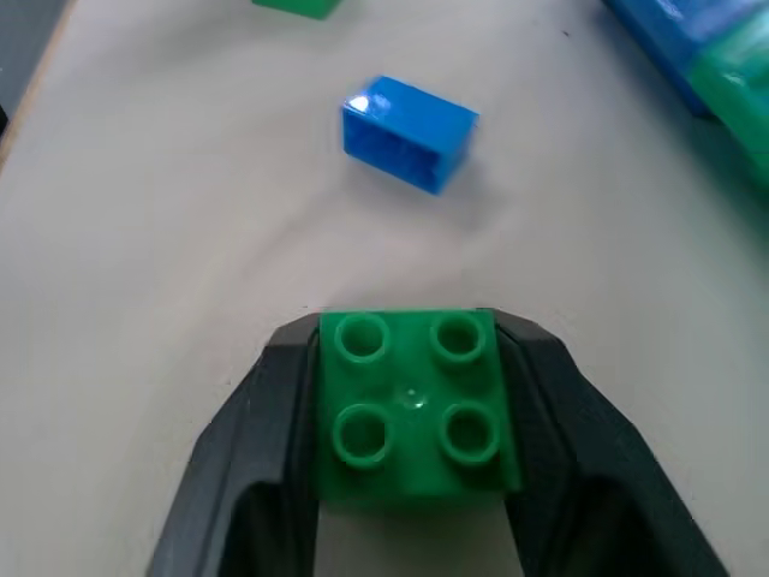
Q: Tell me the width of the small blue block @ 401,129 in the real world.
A: 2.2 cm or so.
Q: I'd like the distance from the camera to the small blue block @ 401,129.
A: It's about 11.4 cm away.
Q: Report the depth value at the green block @ 415,432.
A: Somewhere near 7.3 cm.
